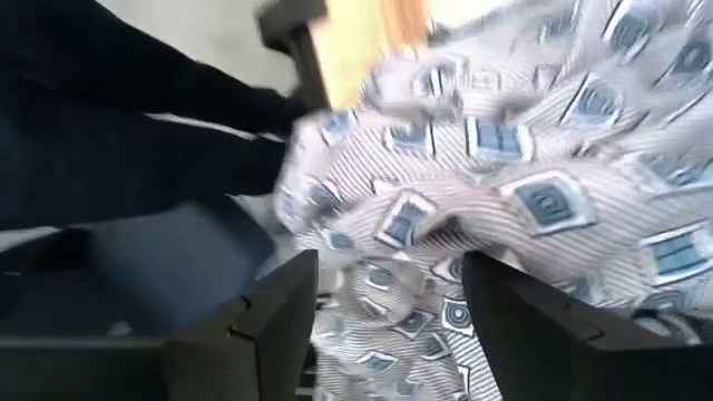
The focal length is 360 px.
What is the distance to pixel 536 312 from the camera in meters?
0.068

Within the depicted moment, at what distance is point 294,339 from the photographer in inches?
3.22

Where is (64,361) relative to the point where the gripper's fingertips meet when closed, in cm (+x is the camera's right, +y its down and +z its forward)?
(-3.9, -0.3, -7.5)

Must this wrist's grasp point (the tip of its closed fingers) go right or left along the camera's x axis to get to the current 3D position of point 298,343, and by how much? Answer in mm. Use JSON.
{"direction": "left", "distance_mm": 24}

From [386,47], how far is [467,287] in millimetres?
177

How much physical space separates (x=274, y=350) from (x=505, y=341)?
0.051 m

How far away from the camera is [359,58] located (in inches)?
9.36

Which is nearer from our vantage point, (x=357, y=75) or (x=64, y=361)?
(x=64, y=361)

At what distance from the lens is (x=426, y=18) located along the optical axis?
215 millimetres

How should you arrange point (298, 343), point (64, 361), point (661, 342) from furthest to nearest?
1. point (298, 343)
2. point (661, 342)
3. point (64, 361)

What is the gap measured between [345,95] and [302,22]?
61 millimetres

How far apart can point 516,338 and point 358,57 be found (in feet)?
0.679

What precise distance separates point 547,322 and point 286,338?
0.051m

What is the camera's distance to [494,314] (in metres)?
0.085

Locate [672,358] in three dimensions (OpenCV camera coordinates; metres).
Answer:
(0.037, 0.018, 0.042)

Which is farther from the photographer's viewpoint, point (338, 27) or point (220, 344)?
point (338, 27)

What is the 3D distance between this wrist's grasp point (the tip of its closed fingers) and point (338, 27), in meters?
0.190

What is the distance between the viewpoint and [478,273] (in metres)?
0.093

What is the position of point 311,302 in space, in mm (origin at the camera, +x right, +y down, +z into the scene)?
(-12, 27, 96)

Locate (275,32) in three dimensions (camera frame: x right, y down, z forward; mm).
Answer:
(-59, -123, 262)

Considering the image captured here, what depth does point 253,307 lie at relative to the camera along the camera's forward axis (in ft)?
0.226

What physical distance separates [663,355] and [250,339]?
0.057m

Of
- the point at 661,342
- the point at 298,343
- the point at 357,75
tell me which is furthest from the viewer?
the point at 357,75

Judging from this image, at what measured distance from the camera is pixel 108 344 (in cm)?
3.5

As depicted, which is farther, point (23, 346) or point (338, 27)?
point (338, 27)

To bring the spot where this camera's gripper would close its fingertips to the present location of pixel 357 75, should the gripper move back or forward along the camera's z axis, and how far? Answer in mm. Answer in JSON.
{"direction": "forward", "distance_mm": 131}

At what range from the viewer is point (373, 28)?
9.06 inches
